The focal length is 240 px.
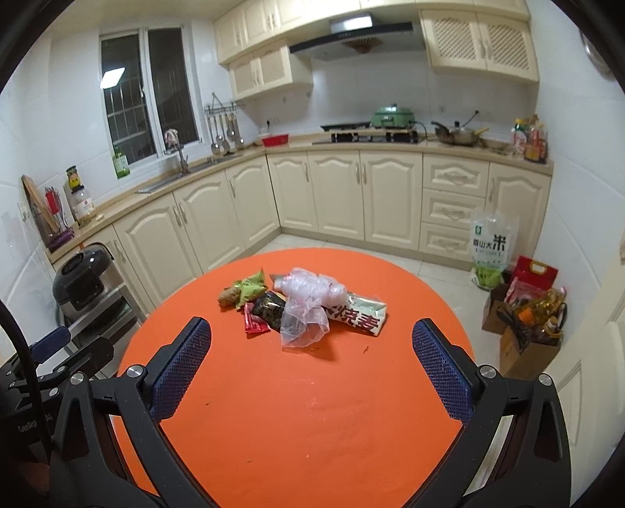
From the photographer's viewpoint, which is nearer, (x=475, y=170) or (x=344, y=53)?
(x=475, y=170)

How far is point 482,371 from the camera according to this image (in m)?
0.063

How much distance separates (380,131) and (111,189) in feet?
6.324

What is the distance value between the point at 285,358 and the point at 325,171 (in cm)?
149.0

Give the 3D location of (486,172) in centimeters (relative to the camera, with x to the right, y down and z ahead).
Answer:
(98.4, -44.4, 101.6)

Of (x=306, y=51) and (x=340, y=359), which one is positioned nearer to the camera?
(x=340, y=359)

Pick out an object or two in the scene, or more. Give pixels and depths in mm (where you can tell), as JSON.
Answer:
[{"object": "rice cooker", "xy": [84, 279]}, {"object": "green wrapper", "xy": [250, 289], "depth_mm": 408}, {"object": "round orange table", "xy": [313, 410], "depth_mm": 233}, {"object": "dark wrapper", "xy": [270, 309], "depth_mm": 363}, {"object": "red wrapper", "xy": [255, 322], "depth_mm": 361}, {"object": "crumpled clear plastic bag", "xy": [309, 305]}]

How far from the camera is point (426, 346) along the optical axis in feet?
0.306

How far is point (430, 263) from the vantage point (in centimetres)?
151.1

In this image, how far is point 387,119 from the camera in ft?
4.178

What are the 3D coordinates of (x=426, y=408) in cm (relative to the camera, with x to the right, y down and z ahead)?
(13.3, 17.8, 20.9)

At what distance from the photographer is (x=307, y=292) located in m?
0.333

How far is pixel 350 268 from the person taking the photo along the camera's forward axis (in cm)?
46.1

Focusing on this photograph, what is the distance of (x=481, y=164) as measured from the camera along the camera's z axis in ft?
3.336

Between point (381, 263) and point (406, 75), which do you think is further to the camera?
point (406, 75)

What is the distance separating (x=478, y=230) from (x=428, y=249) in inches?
15.57

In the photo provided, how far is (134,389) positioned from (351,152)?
157.2 cm

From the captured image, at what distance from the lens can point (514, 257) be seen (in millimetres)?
1067
